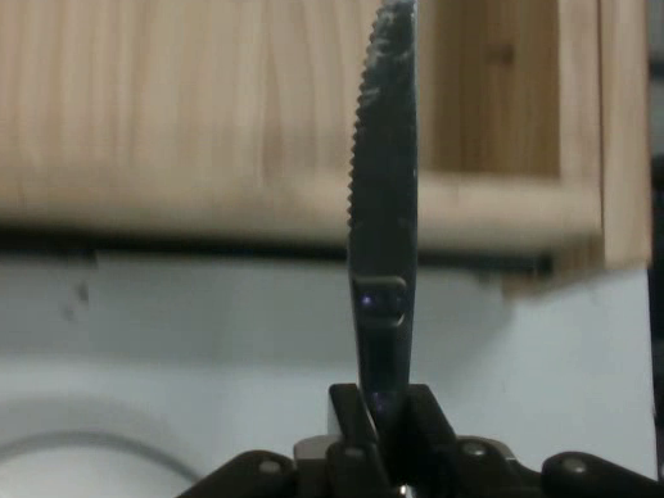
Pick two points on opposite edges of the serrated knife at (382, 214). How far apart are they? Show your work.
Physical span: about 1.4 cm
Edge pixels: (349, 214), (416, 214)
Span in the image = 416 - 349 = 67 px
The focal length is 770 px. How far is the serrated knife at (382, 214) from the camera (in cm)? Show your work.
Depth = focal length * physical span / span in the image = 770 * 1.4 / 67 = 16.1 cm
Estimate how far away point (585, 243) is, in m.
0.282
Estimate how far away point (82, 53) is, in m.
0.375
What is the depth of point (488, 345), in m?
0.364
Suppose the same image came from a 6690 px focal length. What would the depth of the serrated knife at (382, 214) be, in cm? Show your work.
Depth = focal length * physical span / span in the image = 6690 * 1.4 / 67 = 139.8 cm
